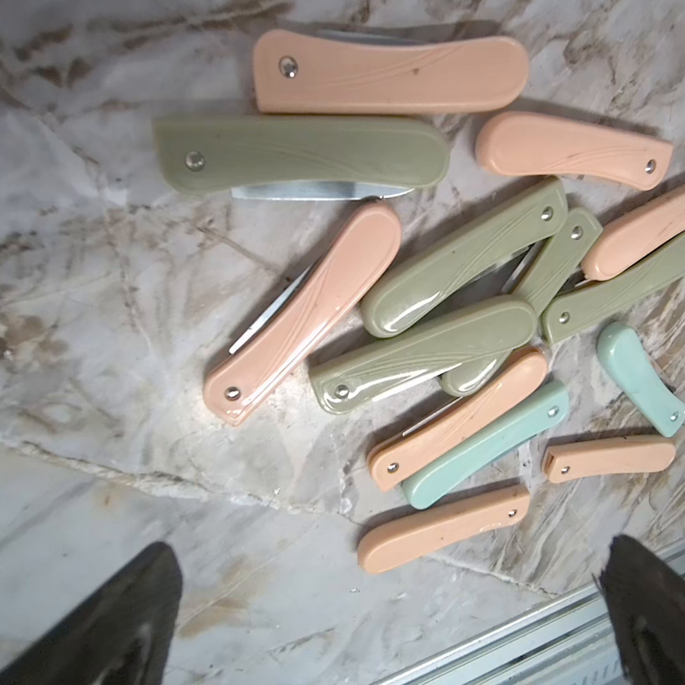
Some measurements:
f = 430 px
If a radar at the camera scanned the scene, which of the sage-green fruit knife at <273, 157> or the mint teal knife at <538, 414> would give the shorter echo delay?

the sage-green fruit knife

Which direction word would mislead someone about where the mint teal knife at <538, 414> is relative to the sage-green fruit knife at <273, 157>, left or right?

left

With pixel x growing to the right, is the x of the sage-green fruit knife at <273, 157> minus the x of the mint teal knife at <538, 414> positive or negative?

negative

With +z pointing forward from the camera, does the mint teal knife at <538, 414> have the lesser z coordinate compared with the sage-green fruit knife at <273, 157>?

no

